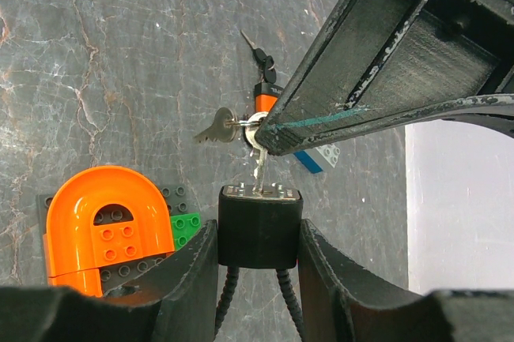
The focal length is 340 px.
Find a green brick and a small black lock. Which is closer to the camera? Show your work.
Green brick: pixel (186, 223), depth ≈ 31.5 cm
Small black lock: pixel (258, 213), depth ≈ 13.2 cm
Depths: 13.2 < 31.5
Closer to the camera: small black lock
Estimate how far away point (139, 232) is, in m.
0.287
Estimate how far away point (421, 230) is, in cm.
66.1
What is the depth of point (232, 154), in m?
0.403
